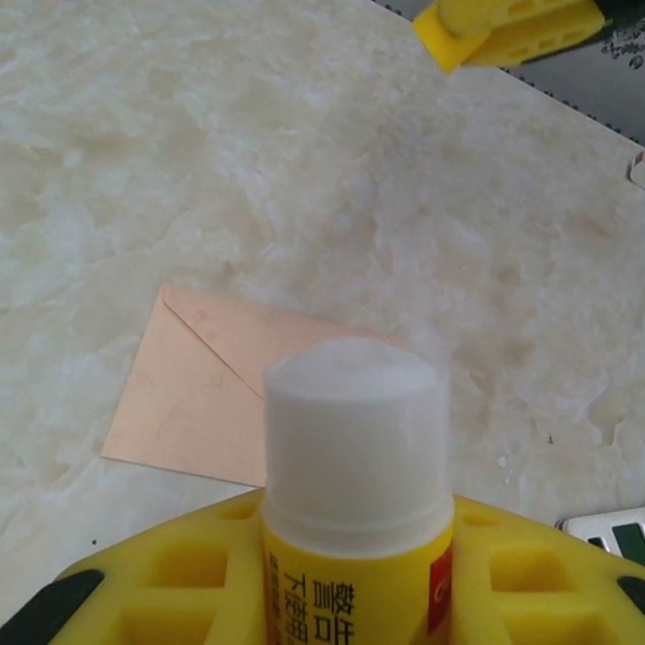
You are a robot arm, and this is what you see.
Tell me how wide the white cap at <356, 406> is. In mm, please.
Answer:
22 millimeters.
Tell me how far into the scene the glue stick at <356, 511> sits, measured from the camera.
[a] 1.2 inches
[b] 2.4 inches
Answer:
b
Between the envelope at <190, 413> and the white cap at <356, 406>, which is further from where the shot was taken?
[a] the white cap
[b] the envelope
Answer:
b
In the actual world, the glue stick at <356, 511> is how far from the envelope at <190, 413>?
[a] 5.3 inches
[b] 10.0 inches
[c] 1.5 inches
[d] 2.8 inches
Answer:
b
